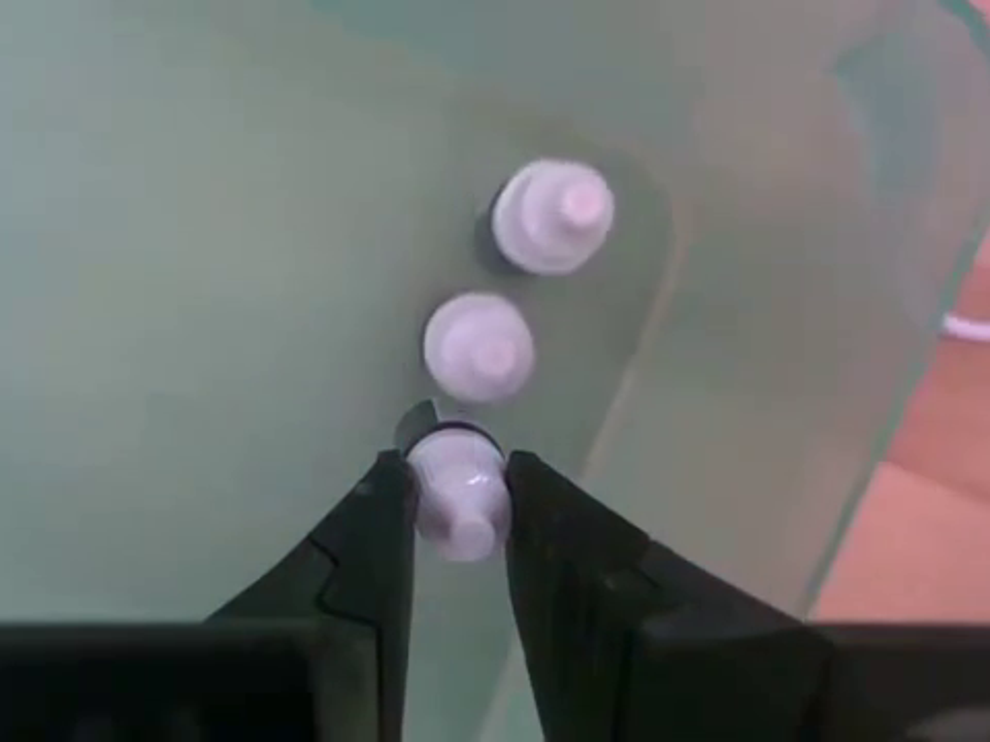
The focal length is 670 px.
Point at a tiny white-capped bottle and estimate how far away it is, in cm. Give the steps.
Position in the image: (553, 209)
Edge pixels: (551, 159), (551, 275)
Apparent size = 275 - 159 = 116 px
True size: about 1.8 cm
Distance from the camera = focal length * true size / apparent size = 670 * 1.8 / 116 = 10.4 cm
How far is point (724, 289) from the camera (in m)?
0.14
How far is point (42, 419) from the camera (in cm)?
14.2
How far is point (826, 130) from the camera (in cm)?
13.6
